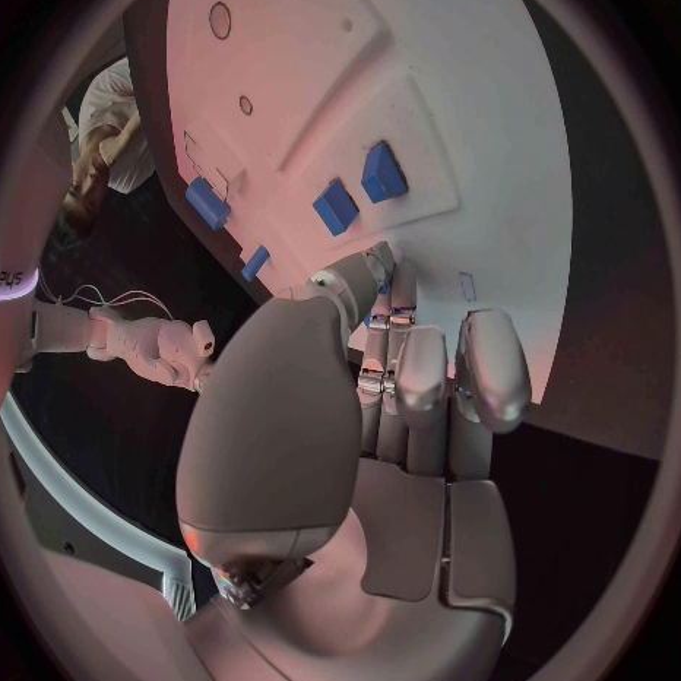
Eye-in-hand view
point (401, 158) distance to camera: 72 millimetres
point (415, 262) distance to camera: 122 millimetres
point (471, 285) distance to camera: 106 millimetres
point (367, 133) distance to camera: 72 millimetres
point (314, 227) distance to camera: 146 millimetres
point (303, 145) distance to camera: 100 millimetres
